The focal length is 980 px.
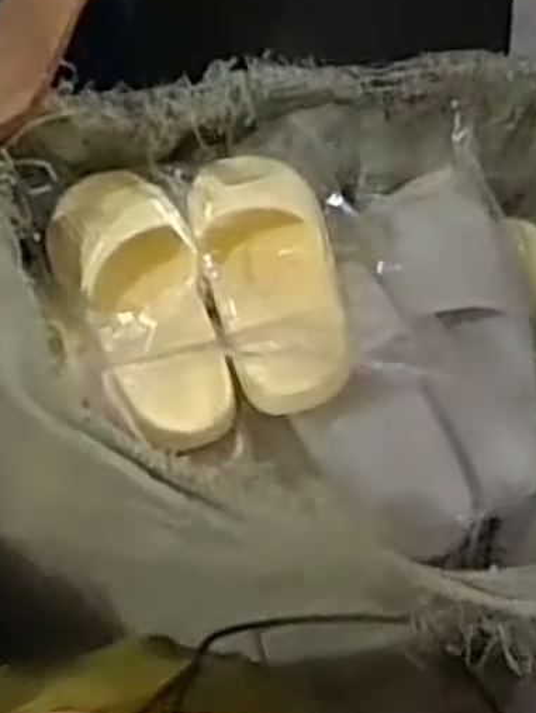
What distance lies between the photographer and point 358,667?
0.64m

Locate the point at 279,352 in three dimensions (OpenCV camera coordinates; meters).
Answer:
(0.008, -0.003, 0.708)

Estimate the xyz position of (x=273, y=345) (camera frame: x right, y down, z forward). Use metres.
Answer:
(0.004, -0.008, 0.710)

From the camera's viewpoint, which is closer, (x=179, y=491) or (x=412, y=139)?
(x=179, y=491)

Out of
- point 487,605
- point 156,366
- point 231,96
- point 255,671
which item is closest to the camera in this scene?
point 487,605

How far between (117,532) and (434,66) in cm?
48.6

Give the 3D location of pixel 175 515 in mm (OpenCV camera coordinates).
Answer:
(-57, 98, 606)

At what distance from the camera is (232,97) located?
2.886 ft

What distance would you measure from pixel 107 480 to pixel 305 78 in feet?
1.48

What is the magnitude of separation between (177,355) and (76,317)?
0.08m

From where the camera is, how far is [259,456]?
2.456 ft

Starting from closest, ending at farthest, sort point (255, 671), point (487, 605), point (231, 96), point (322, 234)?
point (487, 605) < point (255, 671) < point (322, 234) < point (231, 96)

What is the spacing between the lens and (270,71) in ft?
2.93

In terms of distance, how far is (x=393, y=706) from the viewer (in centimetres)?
80.3

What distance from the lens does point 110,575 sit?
68.8 centimetres

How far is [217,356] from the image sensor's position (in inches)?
28.73

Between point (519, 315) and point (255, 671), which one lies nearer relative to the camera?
point (255, 671)

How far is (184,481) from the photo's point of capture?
0.60m

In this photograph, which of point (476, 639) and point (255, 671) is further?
point (255, 671)

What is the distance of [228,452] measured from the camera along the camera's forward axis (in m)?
0.73

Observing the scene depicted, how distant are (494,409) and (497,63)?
29.0cm

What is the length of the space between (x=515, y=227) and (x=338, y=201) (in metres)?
0.20

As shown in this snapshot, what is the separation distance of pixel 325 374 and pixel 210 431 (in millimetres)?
91
